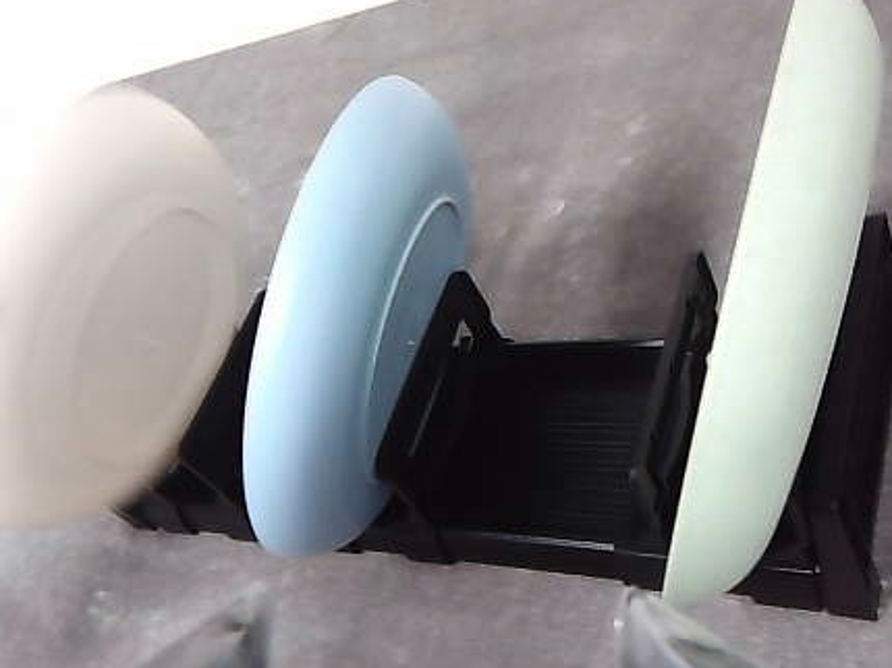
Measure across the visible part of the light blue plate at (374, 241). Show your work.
Physical span ≈ 18.2 cm
Edges: (274, 552), (426, 91)
Span in pixels = √((426 − 274)² + (552 − 91)²) = 485 px
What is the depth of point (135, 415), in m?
0.406
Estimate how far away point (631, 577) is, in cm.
37.7
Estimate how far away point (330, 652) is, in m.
0.433
